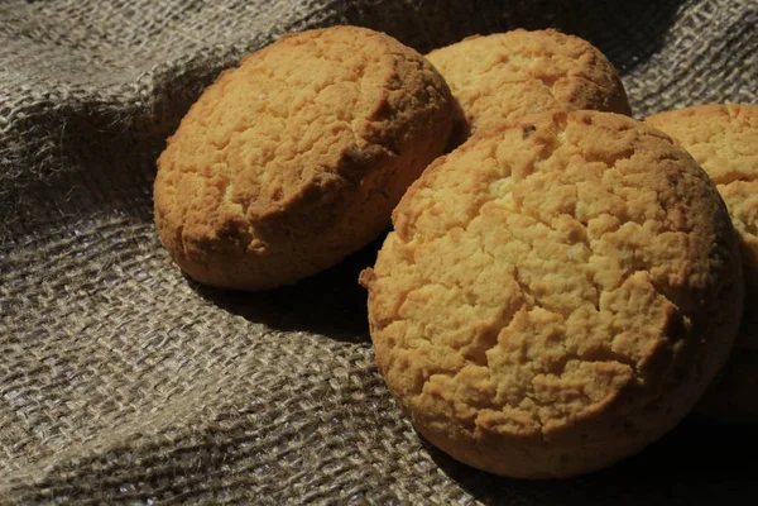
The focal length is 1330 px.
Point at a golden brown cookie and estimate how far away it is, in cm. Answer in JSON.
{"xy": [555, 294], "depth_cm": 22.8}
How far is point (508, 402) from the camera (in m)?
0.227
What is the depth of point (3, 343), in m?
0.275
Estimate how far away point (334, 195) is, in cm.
25.7
